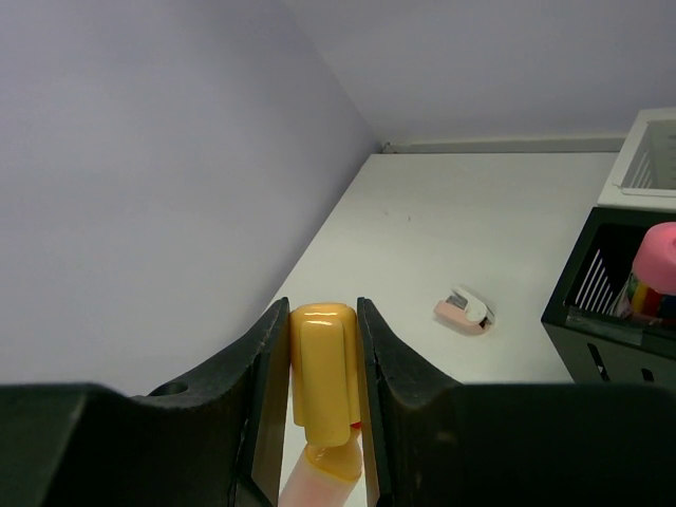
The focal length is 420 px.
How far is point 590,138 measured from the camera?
0.54 meters

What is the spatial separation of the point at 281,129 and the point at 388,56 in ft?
0.68

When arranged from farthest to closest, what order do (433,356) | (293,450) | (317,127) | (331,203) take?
(331,203) → (317,127) → (293,450) → (433,356)

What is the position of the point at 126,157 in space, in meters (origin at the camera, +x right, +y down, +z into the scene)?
(-0.289, -0.133, 0.559)

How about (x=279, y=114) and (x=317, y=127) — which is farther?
(x=317, y=127)

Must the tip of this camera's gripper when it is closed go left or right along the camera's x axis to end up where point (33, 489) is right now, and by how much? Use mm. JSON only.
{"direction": "left", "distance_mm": 17}

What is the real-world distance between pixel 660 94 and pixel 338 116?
486 mm

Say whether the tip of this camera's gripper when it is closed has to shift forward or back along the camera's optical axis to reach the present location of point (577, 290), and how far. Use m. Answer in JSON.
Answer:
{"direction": "forward", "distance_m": 0.159}

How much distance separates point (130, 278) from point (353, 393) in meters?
0.55

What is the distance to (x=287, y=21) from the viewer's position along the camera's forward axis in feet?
2.22

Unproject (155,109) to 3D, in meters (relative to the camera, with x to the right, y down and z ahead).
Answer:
(-0.254, -0.203, 0.572)

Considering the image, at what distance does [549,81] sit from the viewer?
1.713ft

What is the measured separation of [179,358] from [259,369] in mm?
630

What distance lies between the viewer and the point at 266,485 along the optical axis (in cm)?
9.0

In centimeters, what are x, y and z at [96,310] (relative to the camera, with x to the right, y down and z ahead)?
(-33.4, 7.3, 56.8)

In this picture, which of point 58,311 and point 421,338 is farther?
point 58,311

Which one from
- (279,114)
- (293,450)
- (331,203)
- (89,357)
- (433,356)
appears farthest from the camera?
(331,203)

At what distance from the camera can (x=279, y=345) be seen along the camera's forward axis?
0.11m

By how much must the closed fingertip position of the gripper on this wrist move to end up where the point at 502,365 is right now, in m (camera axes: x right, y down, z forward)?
(0.173, 0.094, 0.280)

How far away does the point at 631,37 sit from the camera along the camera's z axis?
1.409ft

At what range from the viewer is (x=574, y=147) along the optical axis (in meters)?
0.55

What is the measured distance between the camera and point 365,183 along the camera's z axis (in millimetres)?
765

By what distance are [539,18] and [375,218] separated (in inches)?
13.69

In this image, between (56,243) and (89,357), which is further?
(89,357)

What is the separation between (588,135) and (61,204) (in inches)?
27.16

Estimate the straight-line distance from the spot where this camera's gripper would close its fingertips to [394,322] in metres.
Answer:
0.41

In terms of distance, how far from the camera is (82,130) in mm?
522
